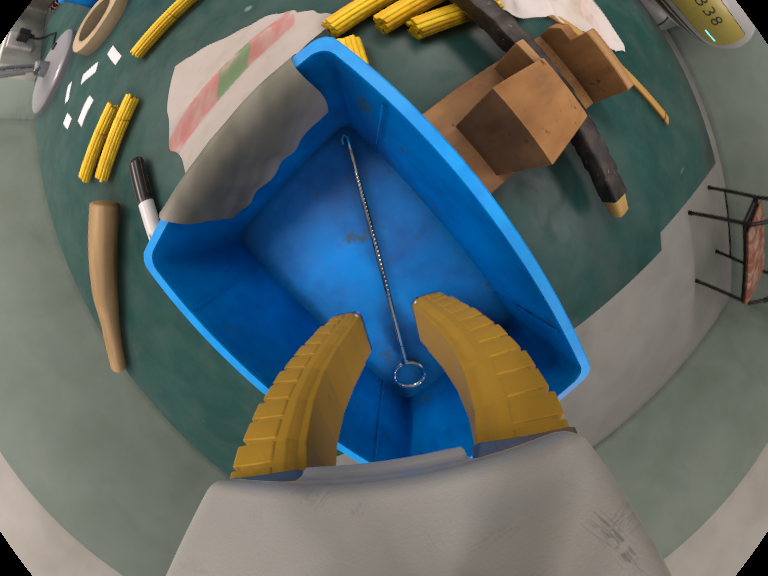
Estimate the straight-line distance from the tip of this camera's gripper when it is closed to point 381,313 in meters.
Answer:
0.053

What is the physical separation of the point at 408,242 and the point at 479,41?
190 millimetres

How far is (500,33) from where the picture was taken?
0.406 ft

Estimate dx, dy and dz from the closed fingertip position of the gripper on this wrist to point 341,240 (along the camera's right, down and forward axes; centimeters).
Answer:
(-3.6, -5.9, 3.6)

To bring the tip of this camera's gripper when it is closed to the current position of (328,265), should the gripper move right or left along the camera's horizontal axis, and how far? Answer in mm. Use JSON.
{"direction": "left", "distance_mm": 47}

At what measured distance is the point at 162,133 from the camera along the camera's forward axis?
17.2cm

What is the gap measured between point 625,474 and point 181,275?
2315mm

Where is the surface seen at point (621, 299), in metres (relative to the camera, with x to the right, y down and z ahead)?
(1.215, 0.059, 1.031)

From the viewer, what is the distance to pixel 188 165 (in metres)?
0.183

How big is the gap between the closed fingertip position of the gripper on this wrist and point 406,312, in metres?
0.054

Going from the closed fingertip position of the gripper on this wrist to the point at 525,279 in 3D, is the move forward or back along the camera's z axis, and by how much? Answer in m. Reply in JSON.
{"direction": "back", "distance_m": 0.040}

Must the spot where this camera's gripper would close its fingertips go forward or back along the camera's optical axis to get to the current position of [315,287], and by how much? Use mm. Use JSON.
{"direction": "forward", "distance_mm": 46}

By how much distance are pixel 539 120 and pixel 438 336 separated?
0.118m

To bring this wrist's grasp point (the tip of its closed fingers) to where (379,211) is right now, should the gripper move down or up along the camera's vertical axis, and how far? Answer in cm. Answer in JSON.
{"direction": "up", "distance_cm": 8.0}

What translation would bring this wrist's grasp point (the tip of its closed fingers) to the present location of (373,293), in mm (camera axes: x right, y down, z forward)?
(-12, -19, 48)

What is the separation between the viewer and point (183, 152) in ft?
0.586

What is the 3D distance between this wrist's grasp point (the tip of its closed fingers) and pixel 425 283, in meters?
0.060

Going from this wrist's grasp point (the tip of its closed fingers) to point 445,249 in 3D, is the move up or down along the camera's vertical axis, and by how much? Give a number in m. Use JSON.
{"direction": "up", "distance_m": 0.053}

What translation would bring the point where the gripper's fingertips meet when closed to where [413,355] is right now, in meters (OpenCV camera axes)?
(0.021, 0.035, 0.064)

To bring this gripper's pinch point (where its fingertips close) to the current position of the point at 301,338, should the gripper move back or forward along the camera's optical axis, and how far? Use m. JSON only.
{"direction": "forward", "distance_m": 0.022}
